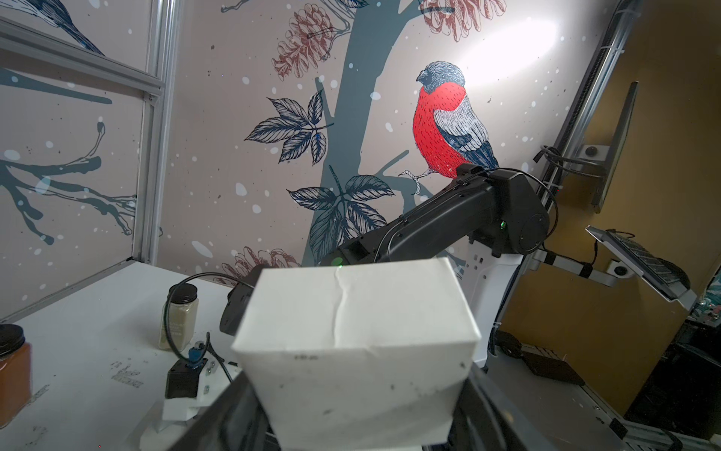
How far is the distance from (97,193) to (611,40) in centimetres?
122.8

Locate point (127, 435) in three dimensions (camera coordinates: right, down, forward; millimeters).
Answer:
(-299, 260, 326)

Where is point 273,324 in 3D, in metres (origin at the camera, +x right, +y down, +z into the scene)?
(-0.025, 0.028, 0.073)

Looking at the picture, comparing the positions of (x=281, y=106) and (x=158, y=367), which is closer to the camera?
(x=158, y=367)

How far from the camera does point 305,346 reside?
6.8 centimetres

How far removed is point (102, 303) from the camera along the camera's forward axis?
50.1 cm

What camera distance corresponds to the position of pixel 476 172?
34.5cm

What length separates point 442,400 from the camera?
79 millimetres

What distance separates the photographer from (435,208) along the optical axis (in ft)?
1.021

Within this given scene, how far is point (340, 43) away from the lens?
0.595 metres

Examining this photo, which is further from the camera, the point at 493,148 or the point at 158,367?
the point at 493,148

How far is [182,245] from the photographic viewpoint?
715 mm

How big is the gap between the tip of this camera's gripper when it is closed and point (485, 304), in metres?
0.332

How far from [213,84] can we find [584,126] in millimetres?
935

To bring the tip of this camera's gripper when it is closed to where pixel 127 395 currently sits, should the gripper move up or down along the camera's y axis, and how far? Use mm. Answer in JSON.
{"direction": "down", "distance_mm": 188}

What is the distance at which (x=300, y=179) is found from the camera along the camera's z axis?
2.208 feet

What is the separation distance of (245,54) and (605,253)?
41.30 inches

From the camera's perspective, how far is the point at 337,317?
0.245 ft

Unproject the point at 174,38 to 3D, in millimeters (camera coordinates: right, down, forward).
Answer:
(-430, -396, 588)

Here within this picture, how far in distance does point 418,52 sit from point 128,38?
2.055 feet

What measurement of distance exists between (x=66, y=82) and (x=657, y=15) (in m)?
1.278

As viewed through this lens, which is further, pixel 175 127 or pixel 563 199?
pixel 563 199

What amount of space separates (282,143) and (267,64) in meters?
0.170

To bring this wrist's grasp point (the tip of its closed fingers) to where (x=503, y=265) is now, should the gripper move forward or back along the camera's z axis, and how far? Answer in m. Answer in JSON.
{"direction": "forward", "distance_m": 0.252}

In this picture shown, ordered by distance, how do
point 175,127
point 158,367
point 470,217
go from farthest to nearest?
point 175,127, point 158,367, point 470,217

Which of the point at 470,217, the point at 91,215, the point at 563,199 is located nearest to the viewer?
the point at 470,217

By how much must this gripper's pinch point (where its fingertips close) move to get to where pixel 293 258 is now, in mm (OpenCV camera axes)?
(-190, 53, 636)
